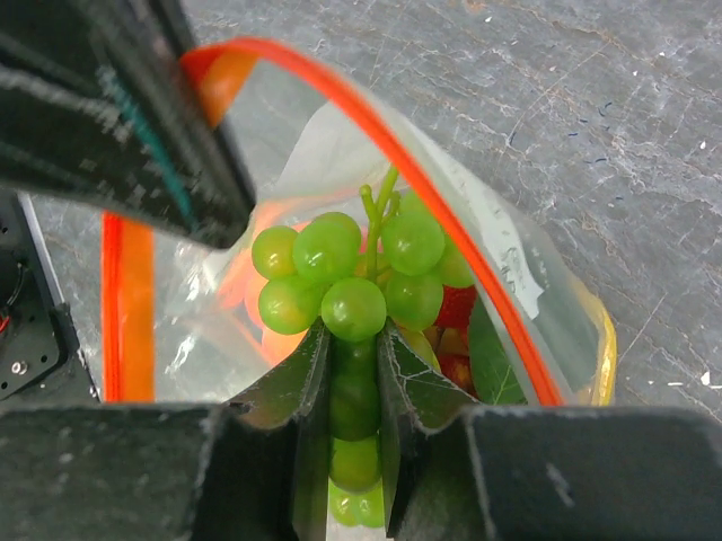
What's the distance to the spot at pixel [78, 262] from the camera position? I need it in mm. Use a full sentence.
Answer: The distance from the camera to the spot at pixel [78, 262] is 387 mm.
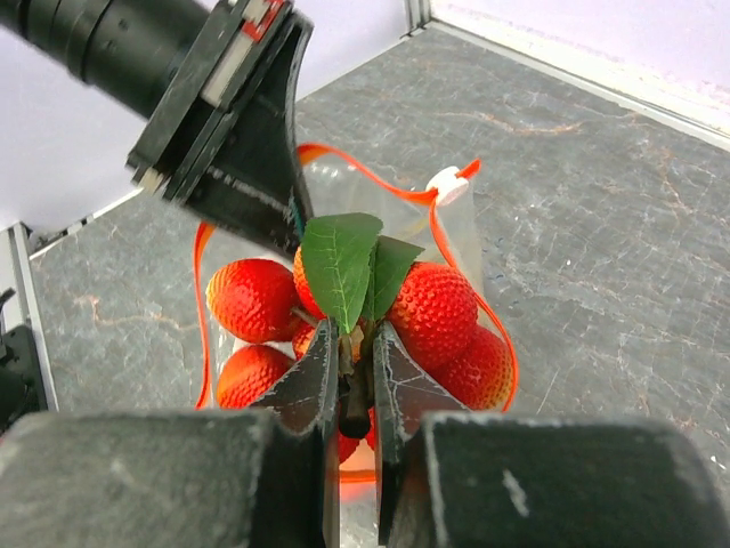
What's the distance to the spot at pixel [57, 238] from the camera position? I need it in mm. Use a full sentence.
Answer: The distance from the camera to the spot at pixel [57, 238] is 621 mm.
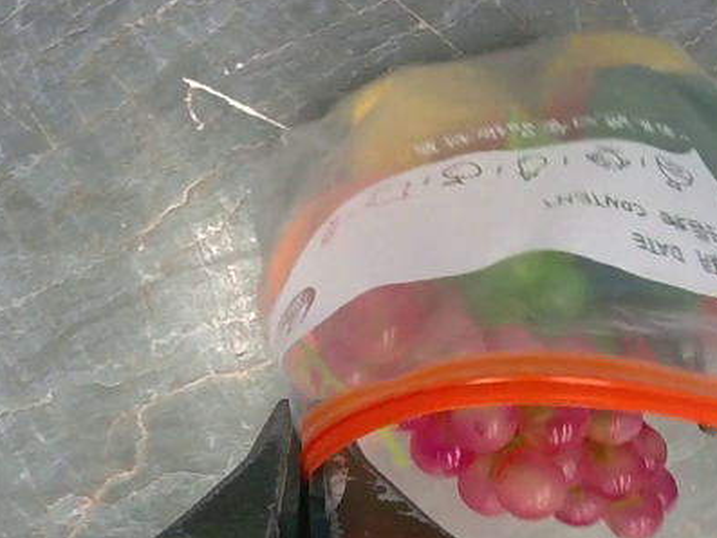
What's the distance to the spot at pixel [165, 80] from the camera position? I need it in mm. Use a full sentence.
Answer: The distance from the camera to the spot at pixel [165, 80] is 344 mm.
